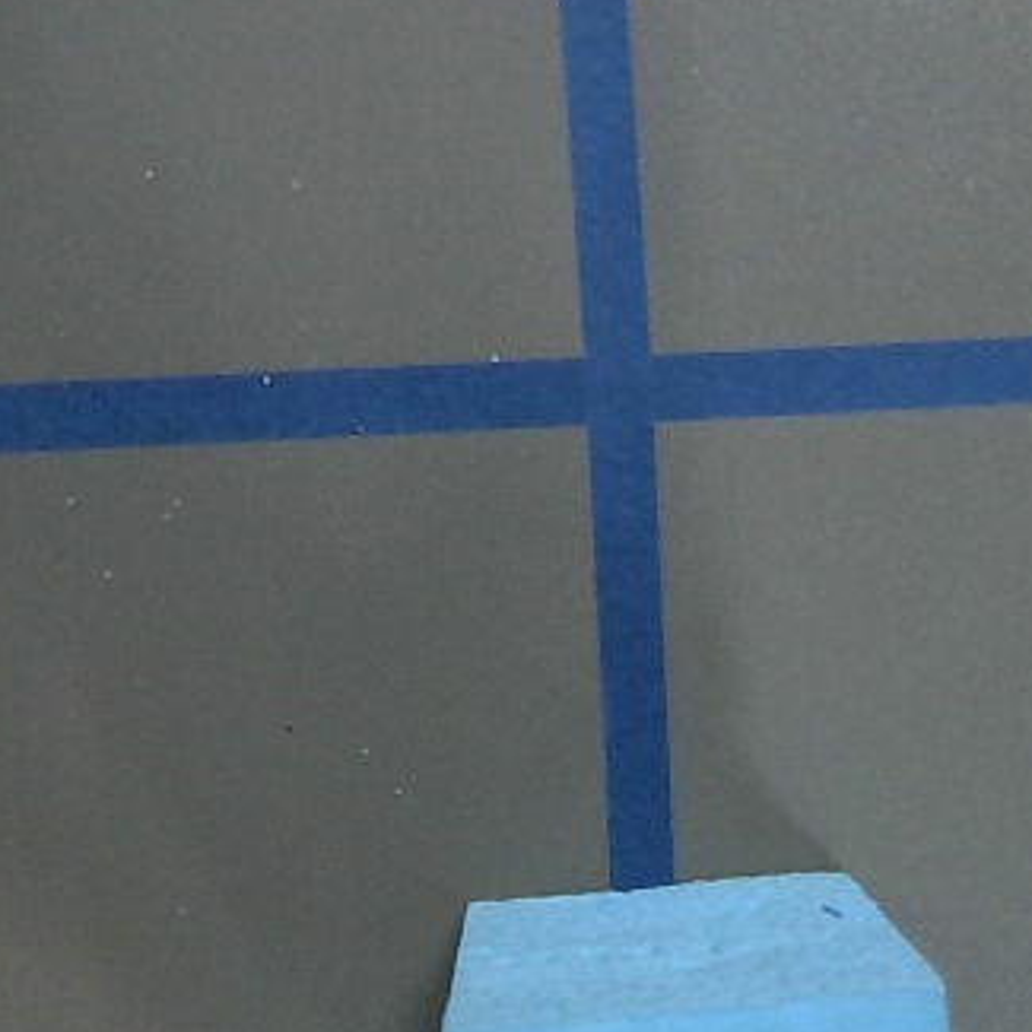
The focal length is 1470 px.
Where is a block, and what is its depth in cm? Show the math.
Pixel: (760, 966)
Edge pixels: (455, 971), (928, 968)
Span in the image = sqrt((928 - 455)^2 + (971 - 968)^2) = 473 px
Actual span: about 5.9 cm
Depth = focal length * actual span / span in the image = 1470 * 5.9 / 473 = 18.3 cm
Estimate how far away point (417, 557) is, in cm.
21.9
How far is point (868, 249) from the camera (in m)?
0.219
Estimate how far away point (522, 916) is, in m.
0.214
